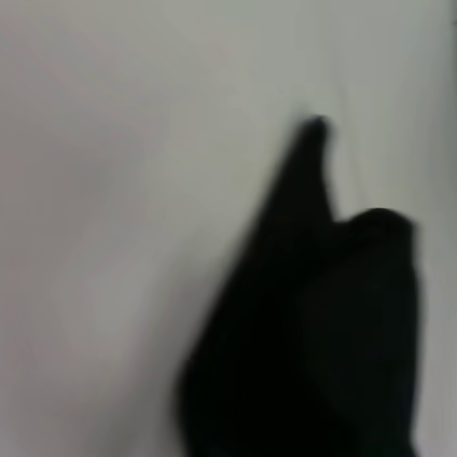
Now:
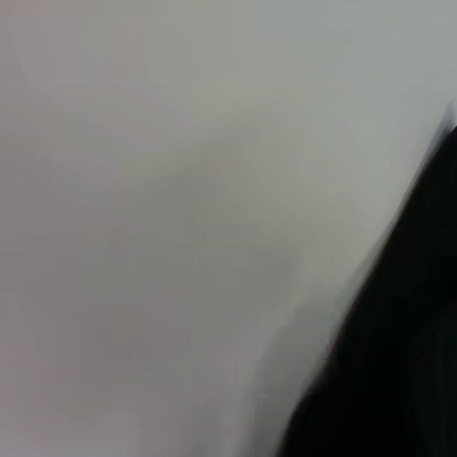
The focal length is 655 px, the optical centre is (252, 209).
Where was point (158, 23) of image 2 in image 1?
[5, 13]
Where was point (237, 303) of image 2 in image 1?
[105, 283]
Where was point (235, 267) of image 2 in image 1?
[101, 249]
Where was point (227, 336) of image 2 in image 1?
[96, 315]
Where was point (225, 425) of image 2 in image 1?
[98, 400]
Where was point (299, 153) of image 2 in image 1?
[161, 141]
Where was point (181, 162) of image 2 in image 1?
[37, 147]
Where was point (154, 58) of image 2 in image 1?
[3, 47]
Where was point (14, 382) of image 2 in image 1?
out of view
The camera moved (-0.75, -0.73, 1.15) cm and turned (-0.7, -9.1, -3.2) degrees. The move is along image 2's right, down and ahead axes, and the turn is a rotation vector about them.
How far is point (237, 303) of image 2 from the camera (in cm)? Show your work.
Match in image 1: (105, 283)
Lens distortion: small
Corrected for the turn = (105, 283) rotated by (0.7, 9.1, 3.2) degrees = (208, 268)
Shift in y = 268 − 303 = -35 px
Pixels from centre = 268 − 209 = 59 px
Depth = (focal length × move down − pixels from centre × move ahead) / shift = (655 × (-0.73) − 59 × 1.15) / (-35) = (-478.15 − 67.85) / (-35) = -546 / (-35) = 15.6 cm
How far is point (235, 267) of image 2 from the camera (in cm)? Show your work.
Match in image 1: (101, 249)
Lens distortion: small
Corrected for the turn = (101, 249) rotated by (0.7, 9.1, 3.2) degrees = (206, 235)
Shift in y = 235 − 267 = -32 px
Pixels from centre = 235 − 209 = 26 px
Depth = (focal length × move down − pixels from centre × move ahead) / shift = (655 × (-0.73) − 26 × 1.15) / (-32) = (-478.15 − 29.9) / (-32) = -508.05 / (-32) = 15.9 cm
